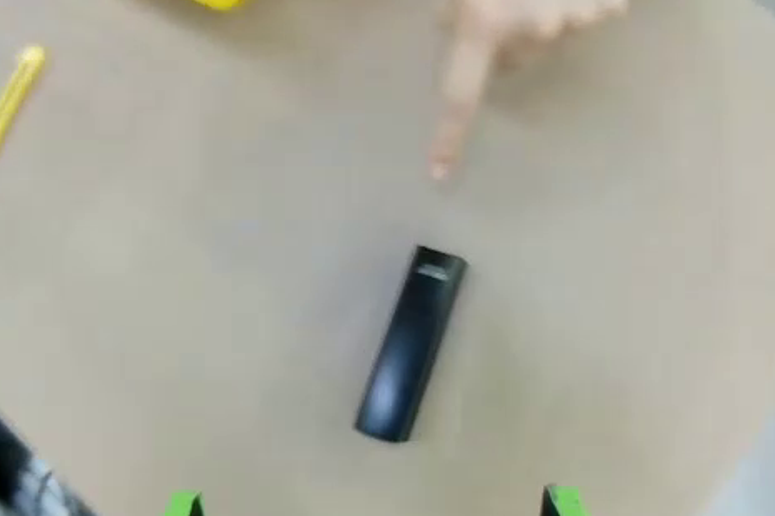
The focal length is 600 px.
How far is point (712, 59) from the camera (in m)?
0.342
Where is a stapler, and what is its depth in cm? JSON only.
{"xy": [410, 342], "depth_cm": 33.1}
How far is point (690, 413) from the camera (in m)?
0.345
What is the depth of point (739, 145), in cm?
34.0
